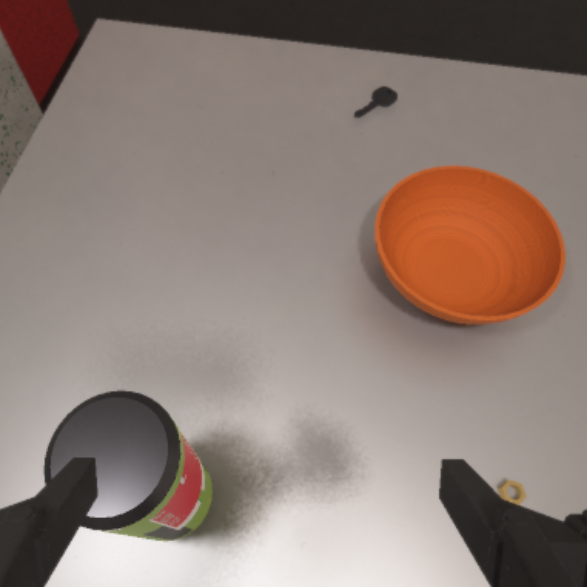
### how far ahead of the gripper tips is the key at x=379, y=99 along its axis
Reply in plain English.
380 millimetres or so.

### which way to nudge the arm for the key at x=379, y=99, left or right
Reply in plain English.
Right for the key at x=379, y=99.

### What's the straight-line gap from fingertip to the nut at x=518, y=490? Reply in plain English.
Close to 249 millimetres.

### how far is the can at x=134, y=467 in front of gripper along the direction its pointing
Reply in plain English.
Around 58 millimetres forward.

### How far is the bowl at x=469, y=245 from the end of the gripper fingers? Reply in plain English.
320 millimetres away.

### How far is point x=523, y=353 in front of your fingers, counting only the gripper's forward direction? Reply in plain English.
Close to 225 millimetres.

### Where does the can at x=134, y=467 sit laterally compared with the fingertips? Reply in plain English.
Roughly 51 millimetres left.

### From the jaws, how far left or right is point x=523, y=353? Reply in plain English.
180 millimetres right, roughly.

